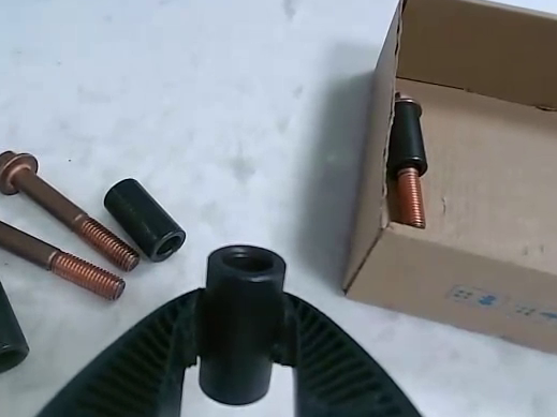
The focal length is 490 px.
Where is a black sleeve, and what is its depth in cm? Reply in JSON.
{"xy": [244, 294], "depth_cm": 11.1}
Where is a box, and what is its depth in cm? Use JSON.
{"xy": [379, 188], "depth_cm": 15.8}
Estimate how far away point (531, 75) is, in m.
0.223
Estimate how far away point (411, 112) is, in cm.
20.8
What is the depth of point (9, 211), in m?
0.197
